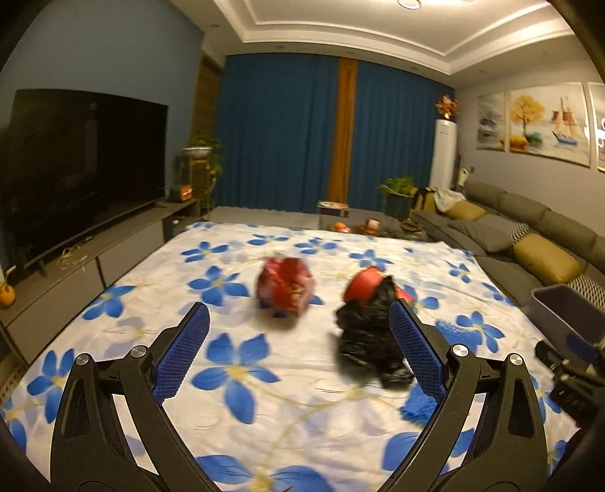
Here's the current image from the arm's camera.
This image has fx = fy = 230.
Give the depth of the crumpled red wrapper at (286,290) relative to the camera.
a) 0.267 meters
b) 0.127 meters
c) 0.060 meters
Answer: a
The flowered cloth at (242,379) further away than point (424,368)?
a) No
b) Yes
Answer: b
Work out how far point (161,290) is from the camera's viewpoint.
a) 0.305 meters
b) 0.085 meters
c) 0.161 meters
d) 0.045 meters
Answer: a
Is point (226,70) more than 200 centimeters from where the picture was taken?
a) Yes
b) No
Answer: a
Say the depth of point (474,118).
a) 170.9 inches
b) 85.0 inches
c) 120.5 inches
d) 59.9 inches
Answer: b
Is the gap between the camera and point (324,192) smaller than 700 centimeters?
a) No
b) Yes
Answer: b
